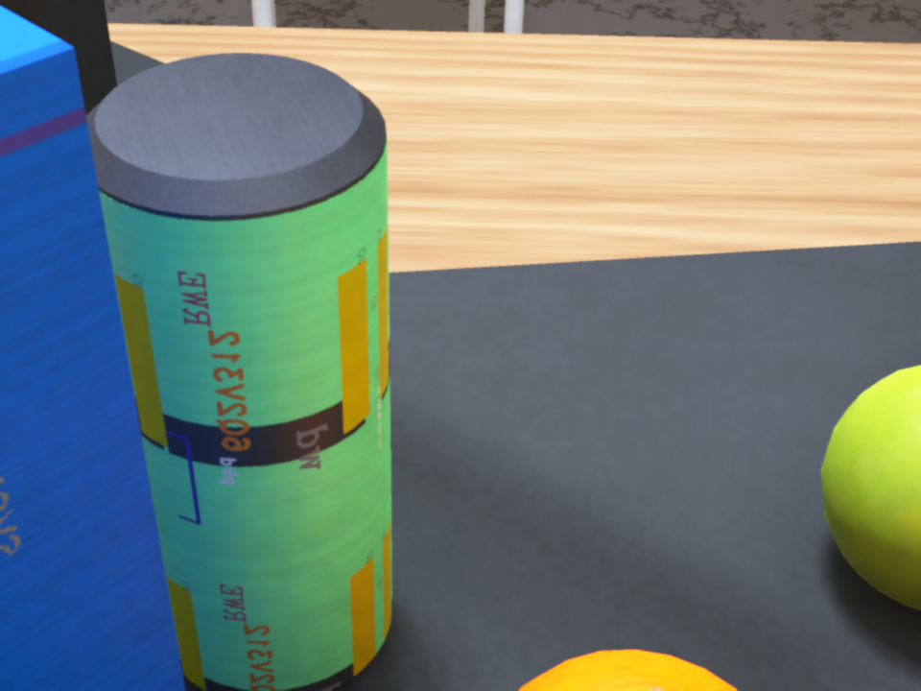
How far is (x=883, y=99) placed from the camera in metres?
0.520

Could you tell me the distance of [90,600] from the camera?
170mm

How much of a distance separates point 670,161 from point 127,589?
0.342 meters

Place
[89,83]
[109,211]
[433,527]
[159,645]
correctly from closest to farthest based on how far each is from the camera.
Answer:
[159,645] < [109,211] < [433,527] < [89,83]

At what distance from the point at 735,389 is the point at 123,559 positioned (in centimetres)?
23.9

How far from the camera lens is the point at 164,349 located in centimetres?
22.0

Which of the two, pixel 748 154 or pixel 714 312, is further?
pixel 748 154

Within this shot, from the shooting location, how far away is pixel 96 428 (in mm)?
156

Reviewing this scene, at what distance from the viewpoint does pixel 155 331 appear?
219mm

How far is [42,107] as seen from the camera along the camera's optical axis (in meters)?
0.130

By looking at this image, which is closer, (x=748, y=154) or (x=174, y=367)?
(x=174, y=367)

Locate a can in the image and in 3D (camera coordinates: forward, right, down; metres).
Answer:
[258, 357], at (0.219, -0.034, 0.002)

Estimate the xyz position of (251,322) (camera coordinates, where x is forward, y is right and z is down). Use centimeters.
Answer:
(21.4, -3.5, -0.4)

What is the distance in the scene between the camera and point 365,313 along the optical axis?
229 mm

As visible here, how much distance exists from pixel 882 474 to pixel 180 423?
15.4cm

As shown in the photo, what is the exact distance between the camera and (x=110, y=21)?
264.6 cm

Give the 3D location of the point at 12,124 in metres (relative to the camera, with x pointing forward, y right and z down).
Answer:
(0.128, -0.045, -0.022)

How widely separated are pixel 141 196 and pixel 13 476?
0.216ft
